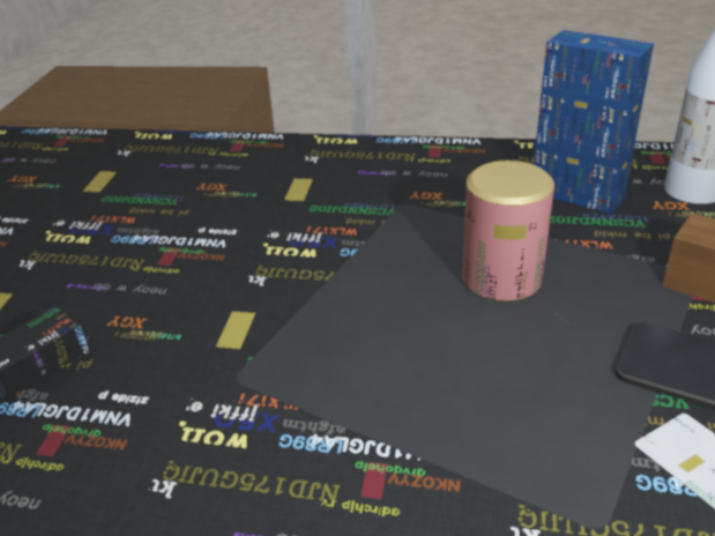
If I'm looking through this camera, how far away is pixel <612, 394>? A rough figure will do.
Answer: About 0.61 meters.
distance from camera to the box seen at <590, 116>? A rough figure will do.
Answer: About 0.78 meters.
How much further from the lens than the card seen at <713, 469> is the can seen at <506, 230>? A rough figure will do.
Answer: About 0.11 meters.
I need the depth offset of pixel <519, 131> relative to pixel <473, 185>, please. A rough figure will do.
Answer: About 2.00 meters.
Would you say pixel <5, 247> lies more than 0.3 meters from where the camera is? Answer yes or no.
Answer: Yes.
